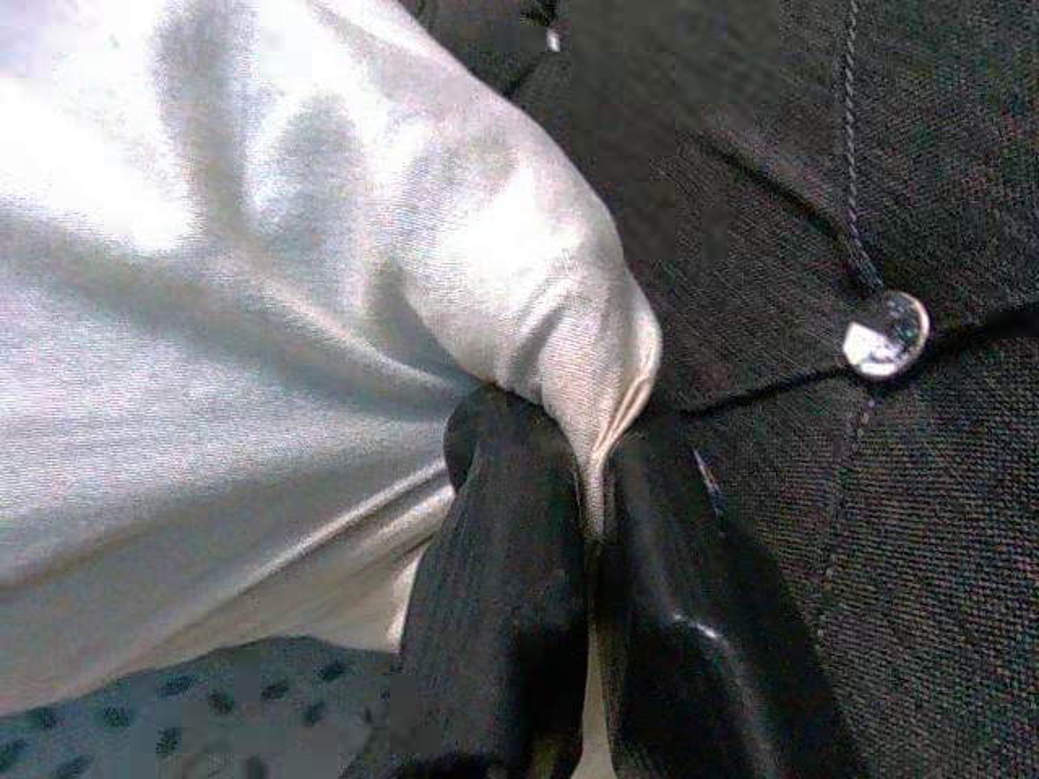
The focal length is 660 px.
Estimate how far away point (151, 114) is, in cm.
9.0
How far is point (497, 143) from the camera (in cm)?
9.0
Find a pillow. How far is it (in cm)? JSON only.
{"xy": [293, 309], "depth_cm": 8.9}
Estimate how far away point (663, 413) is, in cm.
7.9
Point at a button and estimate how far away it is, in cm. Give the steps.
Position in the image: (883, 333)
Edge pixels: (862, 311), (913, 362)
Size in the image = √((913 - 862)² + (362 - 311)²) = 72 px
Physical size ≈ 1.3 cm
Distance = focal length · physical size / size in the image = 660 · 1.3 / 72 = 11.9 cm
